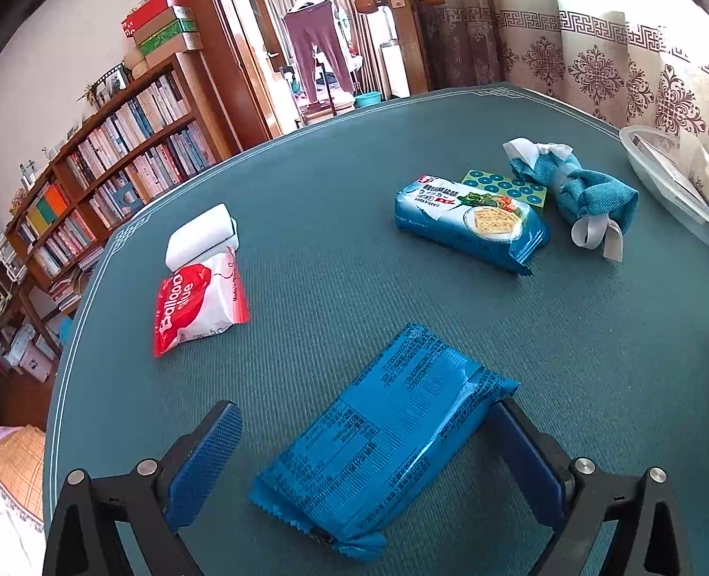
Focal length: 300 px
front-most of the spot at 191,288, the spot at 601,167:
the spot at 191,288
front-most of the spot at 526,204, the spot at 351,219:
the spot at 526,204
front-most of the spot at 429,226, the spot at 610,375:
the spot at 610,375
